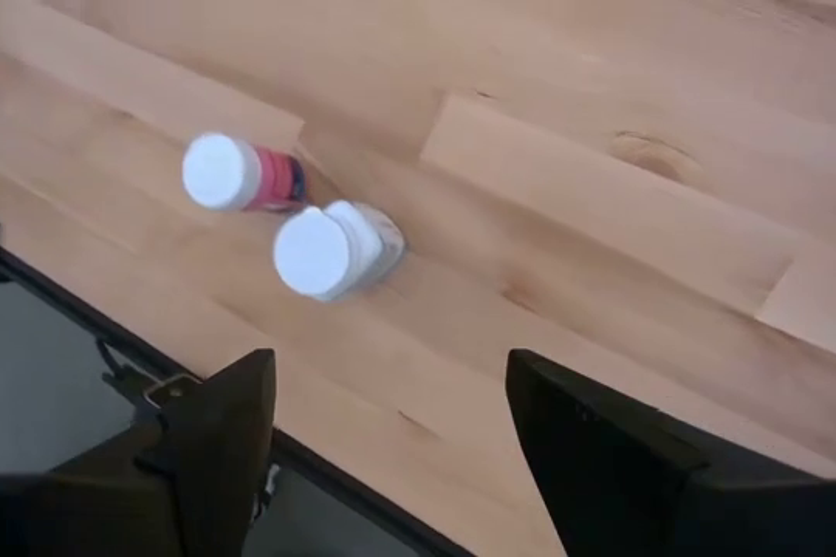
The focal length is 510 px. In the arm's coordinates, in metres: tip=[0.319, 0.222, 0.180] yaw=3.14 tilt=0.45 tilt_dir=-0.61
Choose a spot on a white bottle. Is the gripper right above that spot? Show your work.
White bottle: at (328, 252)
Going straight down, the gripper lands at: (495, 281)
Error right in the image ≈ -0.066 m
Error up in the image ≈ 0.019 m
Image right, in the arm's axes = (cos(yaw), sin(yaw)) = (cos(3.14), sin(3.14)) = (-1.000, 0.002)
Image up, in the arm's axes = (-sin(yaw), cos(yaw)) = (-0.002, -1.000)
Move = error right × image right + error up × image up = -0.066 × (-1.000, 0.002) + 0.019 × (-0.002, -1.000) = (0.066, -0.019) m
Target = tip + move = (0.319, 0.222) + (0.066, -0.019) = (0.385, 0.203) m
Length of the move = √(0.066² + (-0.019)²) = 0.069 m
Lined up (within 0.02 m)? 0.069 ≥ 0.02, so no
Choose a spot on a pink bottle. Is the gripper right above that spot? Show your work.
Pink bottle: at (245, 175)
Going straight down, the gripper lands at: (495, 281)
Error right in the image ≈ -0.116 m
Error up in the image ≈ 0.057 m
Image right, in the arm's axes = (cos(yaw), sin(yaw)) = (cos(3.14), sin(3.14)) = (-1.000, 0.002)
Image up, in the arm's axes = (-sin(yaw), cos(yaw)) = (-0.002, -1.000)
Move = error right × image right + error up × image up = -0.116 × (-1.000, 0.002) + 0.057 × (-0.002, -1.000) = (0.116, -0.057) m
Target = tip + move = (0.319, 0.222) + (0.116, -0.057) = (0.435, 0.165) m
Length of the move = √(0.116² + (-0.057)²) = 0.129 m
Lined up (within 0.02 m)? 0.129 ≥ 0.02, so no
